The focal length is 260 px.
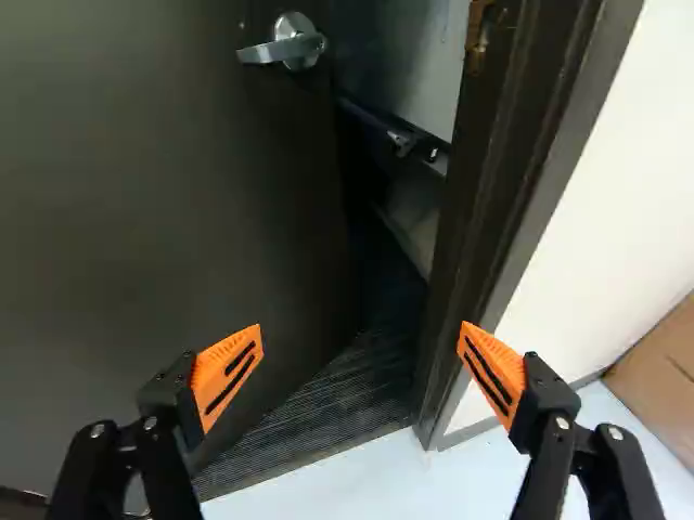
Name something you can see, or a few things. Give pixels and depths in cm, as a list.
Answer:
- doorway (383, 298): 133.0 cm

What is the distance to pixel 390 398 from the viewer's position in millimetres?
972

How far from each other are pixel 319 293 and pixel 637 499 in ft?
2.572

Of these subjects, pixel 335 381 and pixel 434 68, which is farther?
pixel 335 381

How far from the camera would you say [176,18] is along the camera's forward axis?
13.44 inches

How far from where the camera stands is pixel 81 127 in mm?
340

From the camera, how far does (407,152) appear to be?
888 millimetres

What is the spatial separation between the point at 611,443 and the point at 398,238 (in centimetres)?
155.7

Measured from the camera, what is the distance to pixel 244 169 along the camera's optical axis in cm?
49.7

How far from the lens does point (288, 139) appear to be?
525mm

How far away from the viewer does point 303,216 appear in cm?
64.2

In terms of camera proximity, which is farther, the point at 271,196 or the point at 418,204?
the point at 418,204

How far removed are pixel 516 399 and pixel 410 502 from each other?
2.970 ft

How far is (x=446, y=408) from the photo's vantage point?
0.589 m

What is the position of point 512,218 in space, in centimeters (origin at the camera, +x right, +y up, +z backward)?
(15.5, 5.2, -25.6)

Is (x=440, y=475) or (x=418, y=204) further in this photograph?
(x=418, y=204)

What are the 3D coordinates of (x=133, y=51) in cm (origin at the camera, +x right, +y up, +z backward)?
(-29.3, 29.0, -33.0)

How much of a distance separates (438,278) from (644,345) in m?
0.862
